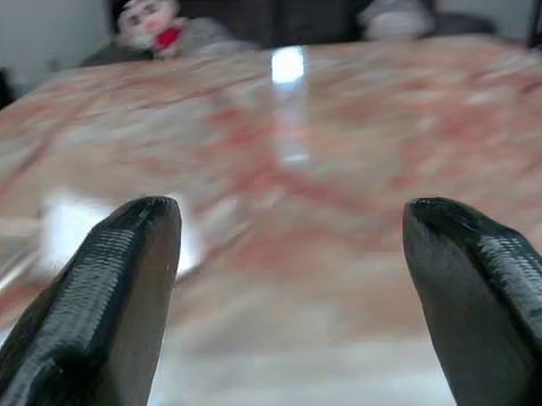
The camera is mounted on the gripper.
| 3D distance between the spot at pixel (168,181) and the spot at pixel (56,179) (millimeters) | 122 |
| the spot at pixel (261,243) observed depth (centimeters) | 33.5 |
